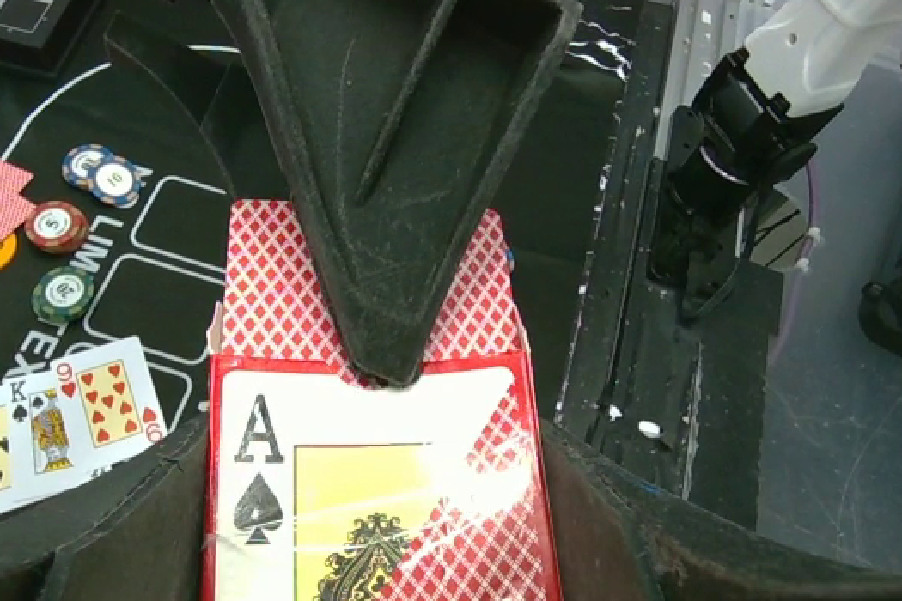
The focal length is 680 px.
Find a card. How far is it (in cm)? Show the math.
Position in the image: (105, 387)
Edge pixels: (66, 417), (153, 390)
Apparent size = sqrt((153 - 66)^2 + (417 - 390)^2) = 91 px
Real size: about 6.0 cm
Distance = focal length * real size / apparent size = 680 * 6.0 / 91 = 44.8 cm
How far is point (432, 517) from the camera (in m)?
0.090
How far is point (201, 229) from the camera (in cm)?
53.1
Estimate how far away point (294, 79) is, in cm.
12.8
